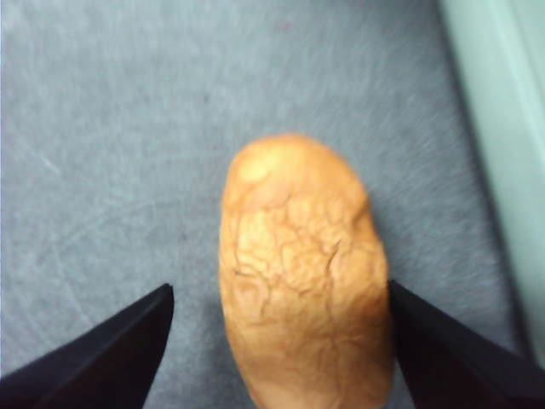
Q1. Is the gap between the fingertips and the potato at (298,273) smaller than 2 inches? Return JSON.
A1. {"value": true}

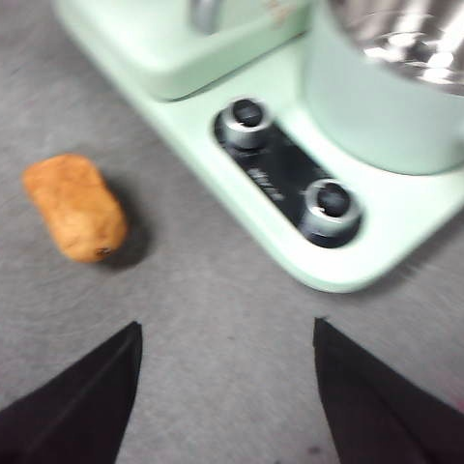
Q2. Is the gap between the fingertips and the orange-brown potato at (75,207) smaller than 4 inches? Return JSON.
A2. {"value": false}

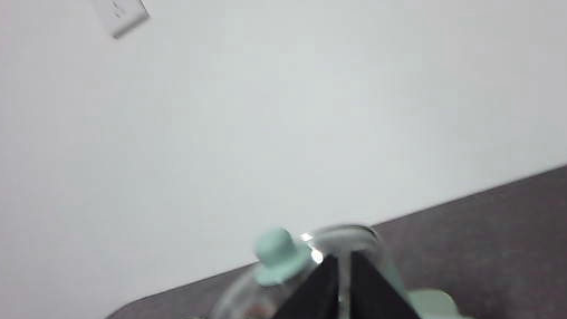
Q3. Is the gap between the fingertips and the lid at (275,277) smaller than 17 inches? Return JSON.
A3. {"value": true}

